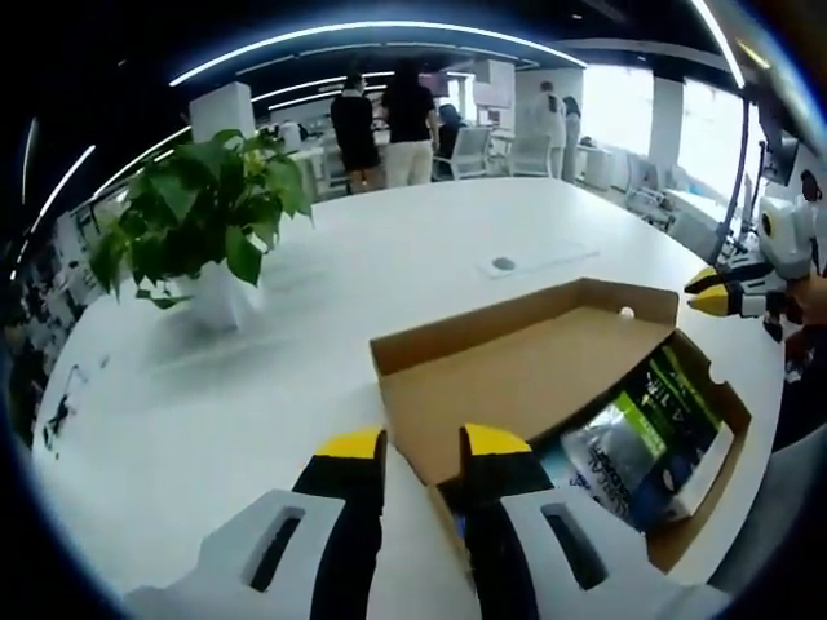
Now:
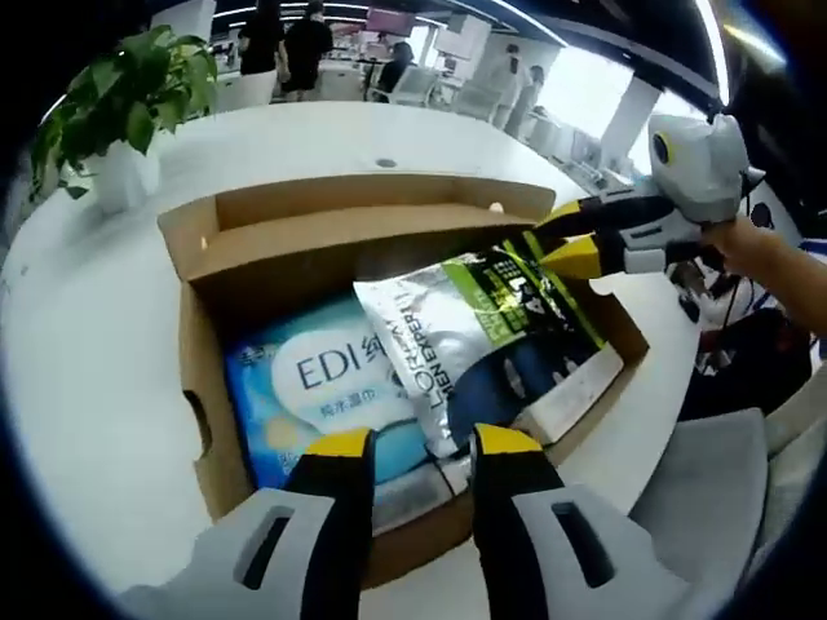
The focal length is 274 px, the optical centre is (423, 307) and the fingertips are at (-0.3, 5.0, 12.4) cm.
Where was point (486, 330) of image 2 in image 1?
[650, 449]
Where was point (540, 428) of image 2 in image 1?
[682, 507]
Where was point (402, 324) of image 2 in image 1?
[597, 462]
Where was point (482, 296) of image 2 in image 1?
[645, 421]
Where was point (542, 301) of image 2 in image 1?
[681, 409]
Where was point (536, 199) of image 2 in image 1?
[665, 303]
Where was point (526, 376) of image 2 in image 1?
[674, 473]
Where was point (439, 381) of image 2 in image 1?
[623, 496]
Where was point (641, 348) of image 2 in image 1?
[746, 418]
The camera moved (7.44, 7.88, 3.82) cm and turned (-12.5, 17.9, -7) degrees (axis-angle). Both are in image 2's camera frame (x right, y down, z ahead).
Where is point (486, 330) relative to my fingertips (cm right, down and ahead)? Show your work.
Same point in image 1: (650, 449)
Lens distortion: too large to triangulate
Estimated depth ≈ 16.9 cm
Right of the camera = (x - centre x) * depth / focal length = (486 - 423) * 16.9 / 274 = 3.9 cm
Down from the camera = (y - centre y) * depth / focal length = (330 - 307) * 16.9 / 274 = 1.4 cm
From the fingertips = (right, down, depth) - fingertips = (3.9, 1.4, 16.9) - (-0.3, 5.0, 12.4) = (4.2, -3.6, 4.5) cm
If I closed now, would that point be between the fingertips? no
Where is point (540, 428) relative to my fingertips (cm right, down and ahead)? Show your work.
Same point in image 1: (682, 507)
Lens distortion: too large to triangulate
Estimated depth ≈ 13.6 cm
Right of the camera ≈ 6.7 cm
Down from the camera ≈ 6.9 cm
From the fingertips = (right, down, depth) - fingertips = (6.7, 6.9, 13.6) - (-0.3, 5.0, 12.4) = (7.0, 1.9, 1.2) cm
If I closed now, would that point be between the fingertips? no
